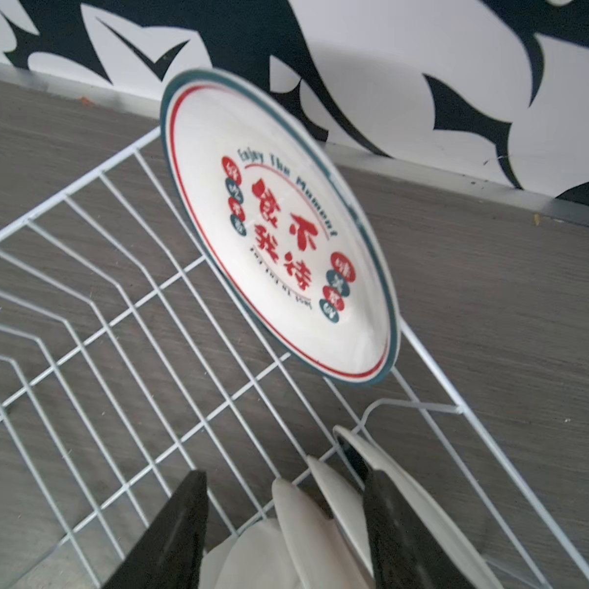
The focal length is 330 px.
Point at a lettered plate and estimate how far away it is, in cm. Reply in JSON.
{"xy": [272, 205], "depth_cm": 19.1}
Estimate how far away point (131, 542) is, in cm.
27.7
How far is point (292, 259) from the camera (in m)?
0.217
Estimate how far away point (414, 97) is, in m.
0.288
